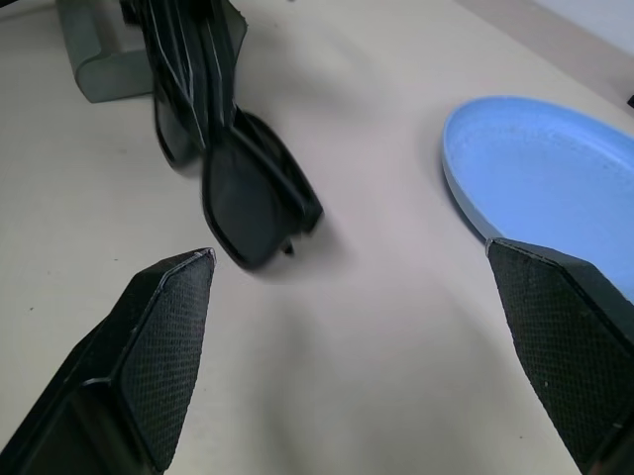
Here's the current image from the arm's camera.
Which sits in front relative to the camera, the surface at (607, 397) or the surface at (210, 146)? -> surface at (607, 397)
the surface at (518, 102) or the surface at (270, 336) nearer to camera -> surface at (270, 336)
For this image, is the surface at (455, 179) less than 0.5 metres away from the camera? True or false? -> True
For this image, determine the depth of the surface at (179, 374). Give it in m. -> 0.076
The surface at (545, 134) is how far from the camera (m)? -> 0.315
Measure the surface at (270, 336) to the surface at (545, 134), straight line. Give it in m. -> 0.283
